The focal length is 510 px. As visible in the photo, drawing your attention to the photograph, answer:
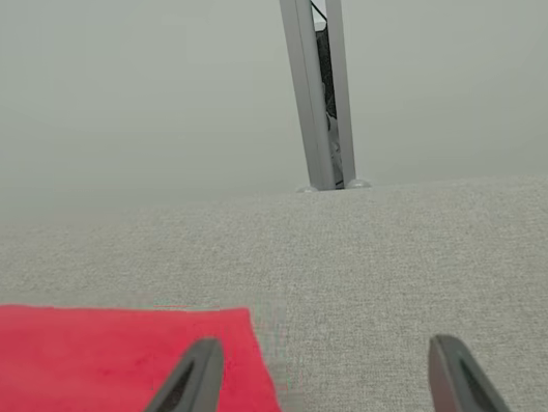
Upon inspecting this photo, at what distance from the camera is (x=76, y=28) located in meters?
0.699

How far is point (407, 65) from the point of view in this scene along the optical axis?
0.663 metres

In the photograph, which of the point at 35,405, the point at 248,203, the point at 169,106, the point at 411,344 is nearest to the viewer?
the point at 35,405

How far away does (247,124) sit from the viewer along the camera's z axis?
2.373ft

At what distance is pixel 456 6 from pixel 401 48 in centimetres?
7.4

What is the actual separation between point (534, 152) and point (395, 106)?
0.646 ft

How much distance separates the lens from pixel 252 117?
71.8 cm

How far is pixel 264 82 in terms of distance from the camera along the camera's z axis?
2.276 ft

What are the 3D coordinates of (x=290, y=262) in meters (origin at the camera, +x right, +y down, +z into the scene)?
(0.010, 0.036, 0.326)

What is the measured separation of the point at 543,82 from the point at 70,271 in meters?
0.582

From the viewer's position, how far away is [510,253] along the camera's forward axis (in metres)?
0.298

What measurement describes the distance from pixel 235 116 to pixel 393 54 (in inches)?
8.49

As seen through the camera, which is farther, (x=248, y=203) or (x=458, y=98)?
(x=458, y=98)

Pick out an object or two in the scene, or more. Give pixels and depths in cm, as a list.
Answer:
- grey upright post [315,48]: 67.2 cm

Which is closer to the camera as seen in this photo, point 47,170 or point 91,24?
point 91,24

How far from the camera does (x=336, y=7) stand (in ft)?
2.124

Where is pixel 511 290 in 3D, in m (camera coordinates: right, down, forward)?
(0.128, 0.044, 0.265)

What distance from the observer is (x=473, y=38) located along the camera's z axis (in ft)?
2.085
